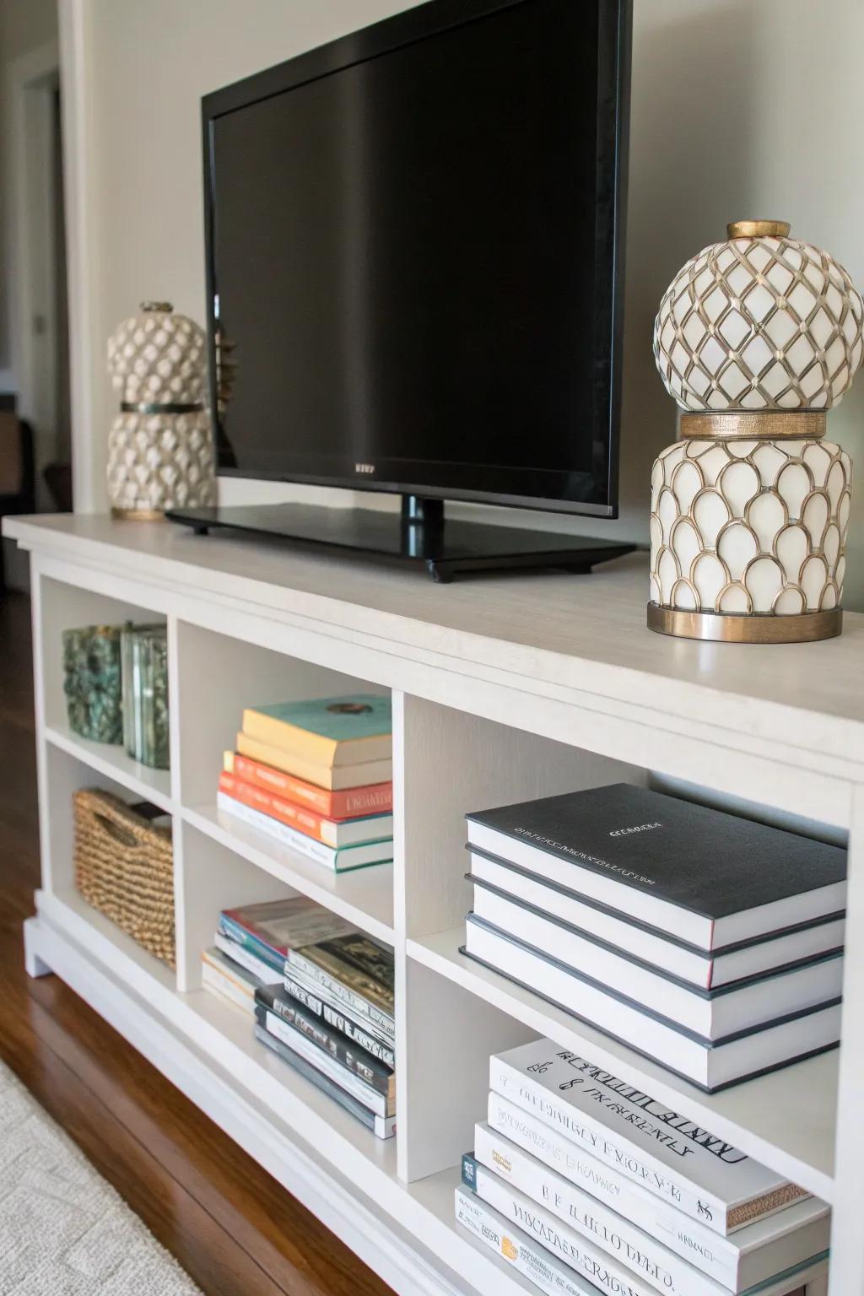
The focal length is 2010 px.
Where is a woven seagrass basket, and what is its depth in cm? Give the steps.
Location: (126, 868)
Opposite edges: (91, 790), (169, 966)
Apparent span = √((169 - 91)² + (966 - 790)²) = 193 px
Real span ≈ 22.7 cm
Depth = focal length · real span / apparent span = 2010 · 22.7 / 193 = 236.4 cm
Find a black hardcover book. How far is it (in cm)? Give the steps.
Location: (668, 861)
Opposite edges: (467, 817), (845, 897)
Apparent span = √((845 - 467)² + (897 - 817)²) = 386 px
Real span ≈ 30.8 cm
Depth = focal length · real span / apparent span = 2010 · 30.8 / 386 = 160.4 cm
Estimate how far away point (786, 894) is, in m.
1.524
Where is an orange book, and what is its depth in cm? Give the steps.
Location: (307, 817)
Opposite edges: (219, 787), (390, 836)
Apparent span = √((390 - 219)² + (836 - 787)²) = 178 px
Real span ≈ 17.2 cm
Depth = focal length · real span / apparent span = 2010 · 17.2 / 178 = 194.2 cm
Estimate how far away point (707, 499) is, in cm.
155.1
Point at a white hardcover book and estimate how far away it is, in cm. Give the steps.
Location: (655, 938)
Opposite edges: (476, 887), (841, 949)
Apparent span = √((841 - 476)² + (949 - 887)²) = 370 px
Real span ≈ 28.4 cm
Depth = focal length · real span / apparent span = 2010 · 28.4 / 370 = 154.3 cm
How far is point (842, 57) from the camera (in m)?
1.773
